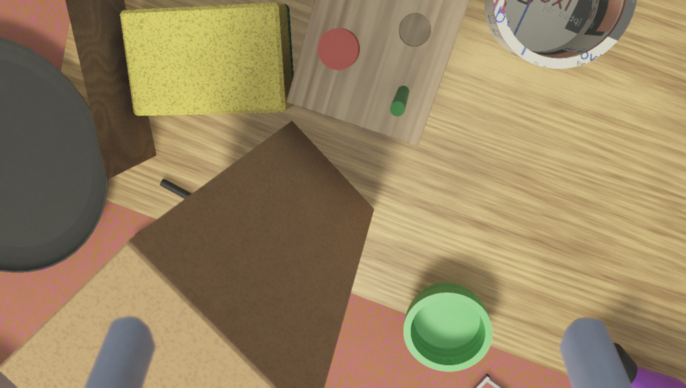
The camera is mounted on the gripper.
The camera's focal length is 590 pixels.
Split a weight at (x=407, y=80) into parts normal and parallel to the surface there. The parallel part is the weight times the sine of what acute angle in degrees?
0°
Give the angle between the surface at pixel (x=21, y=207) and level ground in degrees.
0°
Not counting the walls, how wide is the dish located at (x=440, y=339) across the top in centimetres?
4 cm
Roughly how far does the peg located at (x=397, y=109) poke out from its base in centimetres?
6 cm
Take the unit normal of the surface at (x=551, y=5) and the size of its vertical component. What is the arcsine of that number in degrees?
90°
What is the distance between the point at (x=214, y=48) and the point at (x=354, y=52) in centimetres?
8 cm
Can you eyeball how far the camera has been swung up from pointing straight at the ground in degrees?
18°
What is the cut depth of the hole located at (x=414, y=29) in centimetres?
1 cm
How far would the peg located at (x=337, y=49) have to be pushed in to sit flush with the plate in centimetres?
1 cm
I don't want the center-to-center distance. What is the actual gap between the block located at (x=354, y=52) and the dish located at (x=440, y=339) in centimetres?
9 cm
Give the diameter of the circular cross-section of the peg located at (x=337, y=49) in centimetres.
2 cm
